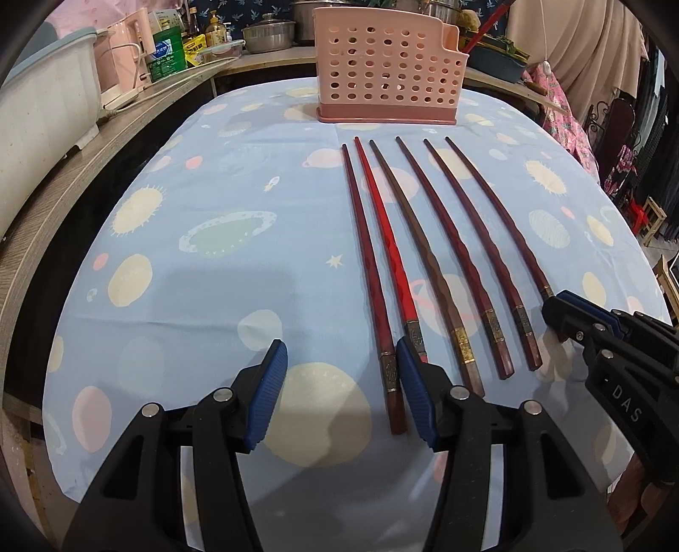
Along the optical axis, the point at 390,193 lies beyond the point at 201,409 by 0.13 metres.
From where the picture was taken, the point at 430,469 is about 0.09 metres away.
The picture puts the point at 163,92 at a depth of 0.28 metres.
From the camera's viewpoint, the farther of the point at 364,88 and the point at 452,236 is the point at 364,88.
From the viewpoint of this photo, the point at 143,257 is 0.16 metres away.
